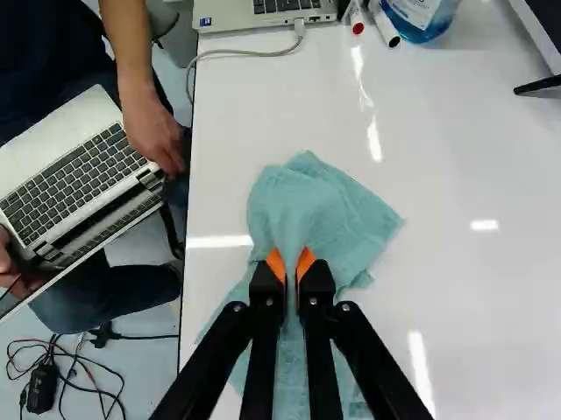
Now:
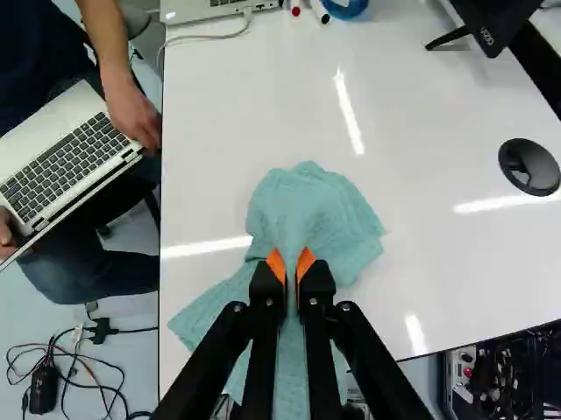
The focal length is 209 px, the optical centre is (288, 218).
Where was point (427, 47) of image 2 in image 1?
[515, 91]
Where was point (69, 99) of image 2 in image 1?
[81, 106]
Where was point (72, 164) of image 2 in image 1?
[81, 182]
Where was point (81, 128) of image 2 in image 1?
[93, 141]
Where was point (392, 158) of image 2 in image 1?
[476, 240]
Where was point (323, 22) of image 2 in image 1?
[391, 45]
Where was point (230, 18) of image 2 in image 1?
[278, 31]
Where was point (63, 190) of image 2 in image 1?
[70, 211]
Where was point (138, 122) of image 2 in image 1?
[157, 142]
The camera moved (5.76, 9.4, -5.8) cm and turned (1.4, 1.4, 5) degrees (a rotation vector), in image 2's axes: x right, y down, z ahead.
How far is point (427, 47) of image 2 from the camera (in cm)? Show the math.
In image 1: (515, 91)
Lens distortion: too large to triangulate
Depth ≈ 34.7 cm
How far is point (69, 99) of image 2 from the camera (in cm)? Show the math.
In image 1: (81, 106)
Lens distortion: too large to triangulate
Depth ≈ 46.4 cm
